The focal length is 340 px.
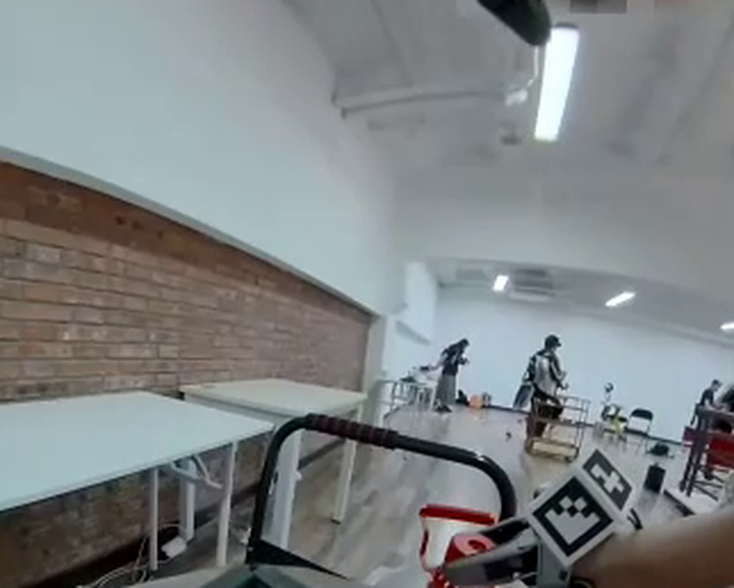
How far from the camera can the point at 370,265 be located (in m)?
3.367

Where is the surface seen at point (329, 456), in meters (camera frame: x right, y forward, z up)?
(-0.276, 2.852, -1.437)

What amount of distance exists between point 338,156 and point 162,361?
1995 mm

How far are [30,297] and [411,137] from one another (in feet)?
11.840

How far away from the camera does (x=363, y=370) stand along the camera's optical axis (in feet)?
12.878

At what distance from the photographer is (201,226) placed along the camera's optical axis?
130.4 cm

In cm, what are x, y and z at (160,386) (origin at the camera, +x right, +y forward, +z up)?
(-79.5, 114.3, -33.4)

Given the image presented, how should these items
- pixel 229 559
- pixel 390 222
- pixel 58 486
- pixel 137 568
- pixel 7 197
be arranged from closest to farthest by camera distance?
1. pixel 58 486
2. pixel 7 197
3. pixel 137 568
4. pixel 229 559
5. pixel 390 222

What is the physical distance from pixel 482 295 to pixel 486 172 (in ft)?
10.230

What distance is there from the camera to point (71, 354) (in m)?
0.790

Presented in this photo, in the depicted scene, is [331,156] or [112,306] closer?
[112,306]

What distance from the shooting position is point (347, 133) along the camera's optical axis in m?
2.795

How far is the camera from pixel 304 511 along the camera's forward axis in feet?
5.633

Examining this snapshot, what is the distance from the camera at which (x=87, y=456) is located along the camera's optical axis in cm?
40.4

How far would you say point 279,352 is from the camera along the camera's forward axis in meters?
2.071

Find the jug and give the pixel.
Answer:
[441,536]

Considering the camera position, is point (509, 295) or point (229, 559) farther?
point (509, 295)

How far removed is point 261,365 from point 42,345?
126.0 centimetres
